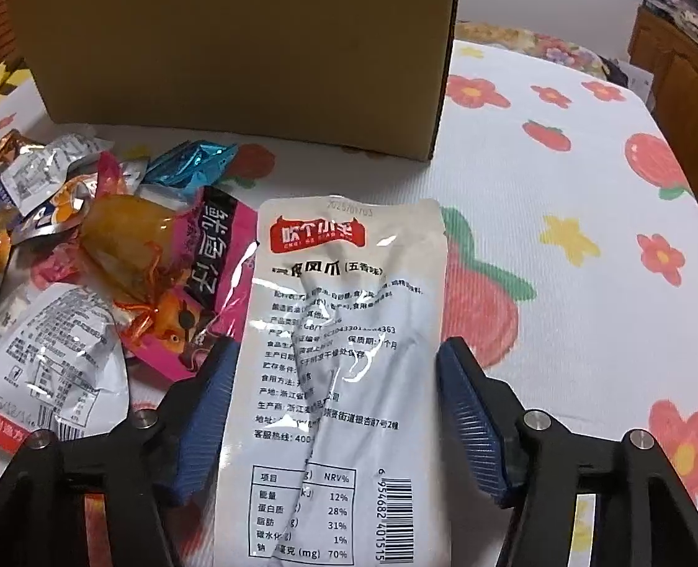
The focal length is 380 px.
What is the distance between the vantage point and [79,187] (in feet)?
0.497

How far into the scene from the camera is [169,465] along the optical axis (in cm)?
6.4

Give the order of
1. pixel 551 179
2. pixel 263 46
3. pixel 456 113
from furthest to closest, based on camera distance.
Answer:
pixel 456 113 > pixel 551 179 > pixel 263 46

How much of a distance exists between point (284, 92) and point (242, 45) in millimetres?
32

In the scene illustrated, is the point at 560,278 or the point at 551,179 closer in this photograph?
the point at 560,278

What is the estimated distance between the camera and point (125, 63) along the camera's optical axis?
0.547 feet

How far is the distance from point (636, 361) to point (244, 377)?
14.7 cm

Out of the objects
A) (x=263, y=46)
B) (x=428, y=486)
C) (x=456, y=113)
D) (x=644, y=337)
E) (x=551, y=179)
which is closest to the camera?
(x=428, y=486)

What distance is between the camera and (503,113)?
0.722 ft

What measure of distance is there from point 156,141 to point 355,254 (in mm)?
156

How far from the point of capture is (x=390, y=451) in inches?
3.80

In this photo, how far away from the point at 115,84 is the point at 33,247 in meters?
0.113

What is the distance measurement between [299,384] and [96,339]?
0.069 meters

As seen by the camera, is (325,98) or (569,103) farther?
(569,103)

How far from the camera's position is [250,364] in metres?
0.110

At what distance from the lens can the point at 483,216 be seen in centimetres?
16.4

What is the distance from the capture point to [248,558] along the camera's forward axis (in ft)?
0.244

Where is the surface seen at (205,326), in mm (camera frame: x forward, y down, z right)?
(122, 15, -48)

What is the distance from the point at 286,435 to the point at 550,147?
21.1 cm

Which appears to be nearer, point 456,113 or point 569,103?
point 456,113

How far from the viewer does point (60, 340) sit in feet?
0.327

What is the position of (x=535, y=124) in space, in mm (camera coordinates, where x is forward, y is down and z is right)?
(215, -102, 125)

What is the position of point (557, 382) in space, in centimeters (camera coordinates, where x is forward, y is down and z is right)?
(11.8, 3.7, 7.4)
